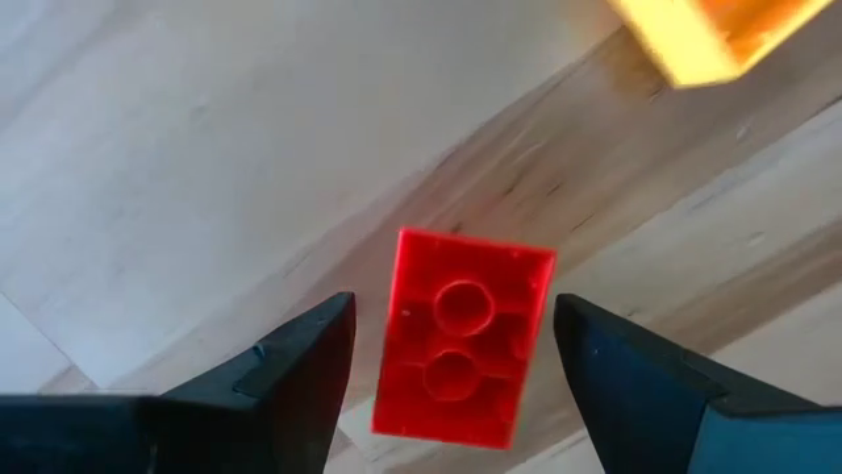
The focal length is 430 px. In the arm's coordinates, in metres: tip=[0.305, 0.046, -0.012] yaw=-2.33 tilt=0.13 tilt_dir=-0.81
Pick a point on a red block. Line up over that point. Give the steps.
Red block: pixel (469, 285)
Spot straight below the gripper: (463, 315)
Offset right in the image ≈ 0.000 m
Offset up in the image ≈ 0.013 m
Image right, in the arm's axes = (cos(yaw), sin(yaw)) = (cos(-2.33), sin(-2.33)) = (-0.688, -0.725)
Image up, in the arm's axes = (-sin(yaw), cos(yaw)) = (0.725, -0.688)
Move = offset right × image right + offset up × image up = 0.000 × (-0.688, -0.725) + 0.013 × (0.725, -0.688) = (0.009, -0.009) m
Goal = tip + move = (0.305, 0.046) + (0.009, -0.009) = (0.314, 0.037) m
Distance to move = √(0.009² + (-0.009)²) = 0.013 m
Lined up before the move (within 0.02 m)? 0.013 < 0.02, so yes
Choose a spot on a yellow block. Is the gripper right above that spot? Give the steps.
Yellow block: pixel (705, 37)
Spot straight below the gripper: (463, 315)
Offset right in the image ≈ 0.042 m
Offset up in the image ≈ 0.062 m
Image right, in the arm's axes = (cos(yaw), sin(yaw)) = (cos(-2.33), sin(-2.33)) = (-0.688, -0.725)
Image up, in the arm's axes = (-sin(yaw), cos(yaw)) = (0.725, -0.688)
Move = offset right × image right + offset up × image up = 0.042 × (-0.688, -0.725) + 0.062 × (0.725, -0.688) = (0.016, -0.073) m
Goal = tip + move = (0.305, 0.046) + (0.016, -0.073) = (0.321, -0.027) m
Distance to move = √(0.016² + (-0.073)²) = 0.075 m
Lined up (within 0.02 m)? 0.075 ≥ 0.02, so no
